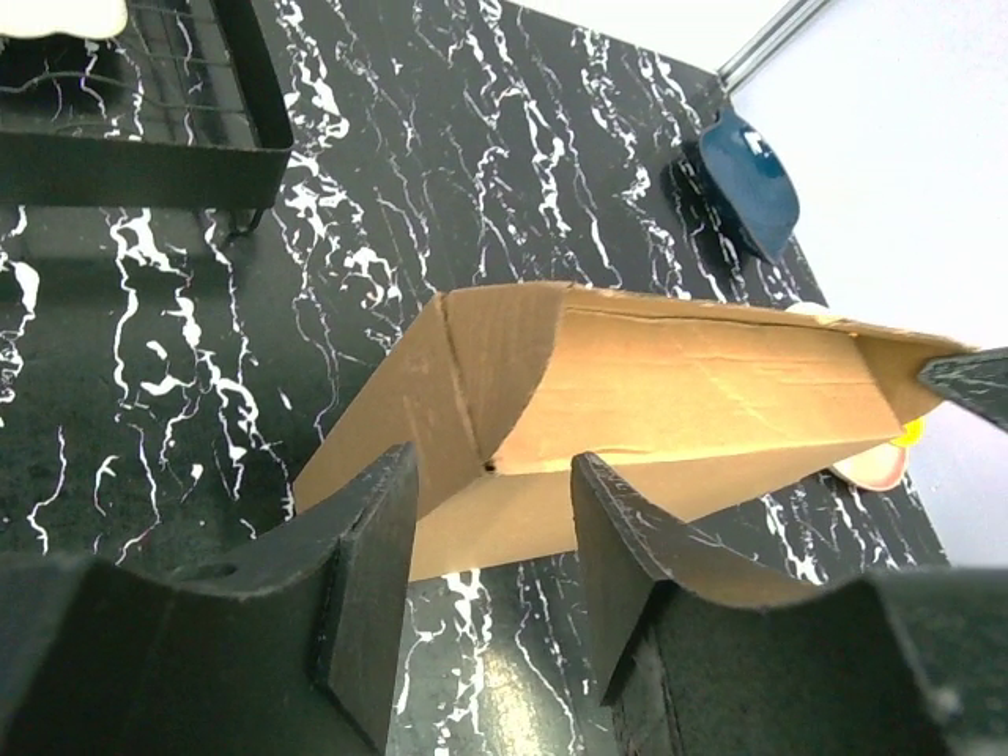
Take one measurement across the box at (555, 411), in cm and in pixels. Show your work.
True span: about 30.3 cm
Edge pixels: (310, 460), (938, 337)
Span in the image = sqrt((938 - 310)^2 + (460 - 337)^2) = 640 px
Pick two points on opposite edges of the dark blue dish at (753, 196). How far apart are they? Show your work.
True span: about 14.9 cm
Edge pixels: (705, 131), (790, 235)
Span in the image = sqrt((790 - 705)^2 + (235 - 131)^2) = 134 px
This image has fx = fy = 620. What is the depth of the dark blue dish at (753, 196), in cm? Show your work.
Depth = focal length * true span / span in the image = 620 * 14.9 / 134 = 68.9 cm
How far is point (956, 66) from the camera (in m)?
0.662
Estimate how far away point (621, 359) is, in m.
0.210
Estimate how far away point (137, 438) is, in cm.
29.5
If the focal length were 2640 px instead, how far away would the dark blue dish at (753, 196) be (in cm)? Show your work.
Depth = focal length * true span / span in the image = 2640 * 14.9 / 134 = 293.6 cm
